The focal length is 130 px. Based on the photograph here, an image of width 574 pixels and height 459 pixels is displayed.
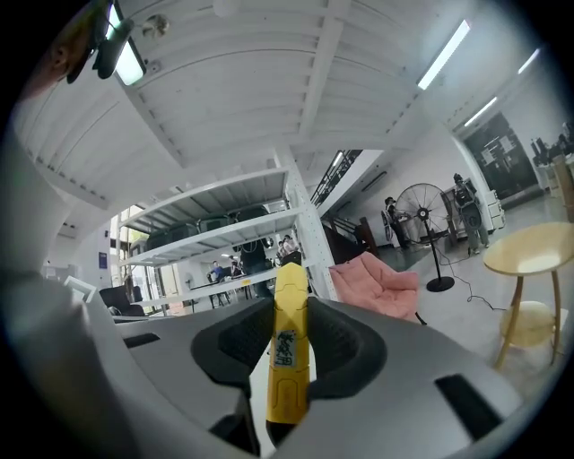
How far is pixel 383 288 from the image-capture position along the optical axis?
1.292 meters

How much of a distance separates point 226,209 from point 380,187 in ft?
16.509

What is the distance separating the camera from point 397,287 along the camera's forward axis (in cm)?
112.8

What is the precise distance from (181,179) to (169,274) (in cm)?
628.4

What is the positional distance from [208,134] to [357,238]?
5.649 meters

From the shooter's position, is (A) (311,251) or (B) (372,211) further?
(B) (372,211)

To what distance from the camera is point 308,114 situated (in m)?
1.588

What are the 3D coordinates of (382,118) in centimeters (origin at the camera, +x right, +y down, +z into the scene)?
(188.0, -228.4, 195.5)

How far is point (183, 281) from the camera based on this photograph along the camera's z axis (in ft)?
19.009

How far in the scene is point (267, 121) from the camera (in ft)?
5.640

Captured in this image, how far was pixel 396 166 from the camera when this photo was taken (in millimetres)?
3417

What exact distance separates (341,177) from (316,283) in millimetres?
5023

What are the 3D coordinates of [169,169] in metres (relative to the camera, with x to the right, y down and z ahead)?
(-1.928, -0.989, 1.648)

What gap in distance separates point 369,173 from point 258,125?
165.49 inches

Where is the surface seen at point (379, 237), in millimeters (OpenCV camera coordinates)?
(3589, 222, 4840)

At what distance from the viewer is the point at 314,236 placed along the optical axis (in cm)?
117.5

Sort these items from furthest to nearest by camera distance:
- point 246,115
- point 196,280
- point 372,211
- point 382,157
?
point 196,280
point 372,211
point 382,157
point 246,115

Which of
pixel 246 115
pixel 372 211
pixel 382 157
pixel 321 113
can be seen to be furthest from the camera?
pixel 372 211

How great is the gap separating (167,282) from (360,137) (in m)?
9.026

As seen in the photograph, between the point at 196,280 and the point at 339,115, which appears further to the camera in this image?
the point at 196,280

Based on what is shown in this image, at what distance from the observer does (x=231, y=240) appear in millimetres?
1490

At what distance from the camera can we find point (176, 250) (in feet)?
3.699

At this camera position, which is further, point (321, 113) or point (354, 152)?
point (354, 152)
